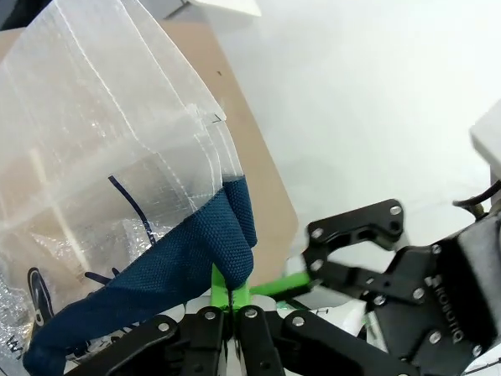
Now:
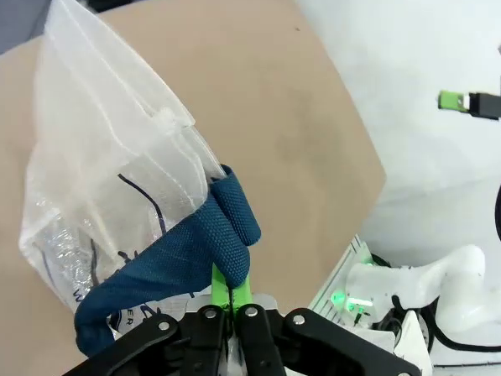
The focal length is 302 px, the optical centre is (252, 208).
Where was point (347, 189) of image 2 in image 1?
[264, 234]
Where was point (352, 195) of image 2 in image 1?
[269, 240]
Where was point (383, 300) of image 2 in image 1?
hidden
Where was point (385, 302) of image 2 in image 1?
hidden
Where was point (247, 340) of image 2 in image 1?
on the gripper
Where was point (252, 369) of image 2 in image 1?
on the gripper
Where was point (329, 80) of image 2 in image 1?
[246, 125]
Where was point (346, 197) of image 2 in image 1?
[264, 243]
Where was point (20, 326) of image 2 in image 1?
out of view
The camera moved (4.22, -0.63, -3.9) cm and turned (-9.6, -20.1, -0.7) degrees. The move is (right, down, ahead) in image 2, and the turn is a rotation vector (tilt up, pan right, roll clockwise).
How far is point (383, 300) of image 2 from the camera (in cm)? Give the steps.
Match in image 1: hidden, so can't triangulate
Depth: about 80.0 cm
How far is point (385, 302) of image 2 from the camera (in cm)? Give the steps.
Match in image 1: hidden, so can't triangulate
Depth: about 80.2 cm
